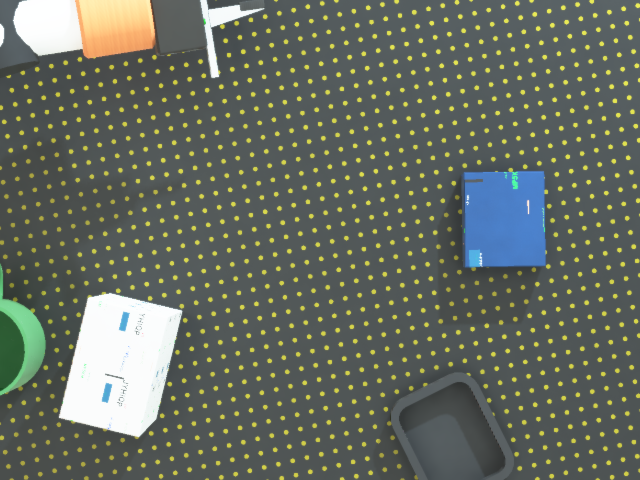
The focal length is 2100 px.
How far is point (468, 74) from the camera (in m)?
1.856
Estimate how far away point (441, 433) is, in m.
1.851
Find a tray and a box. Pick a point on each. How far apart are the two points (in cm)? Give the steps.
Tray: pixel (451, 432), depth ≈ 185.1 cm
Box: pixel (503, 219), depth ≈ 182.5 cm
Gap across the image ≈ 19.2 cm
Depth gap = 185.1 - 182.5 = 2.6 cm
Straight-line distance = sqrt(gap across the image^2 + depth gap^2) = sqrt(19.2^2 + 2.6^2) = 19.4 cm
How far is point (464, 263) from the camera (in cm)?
183.2
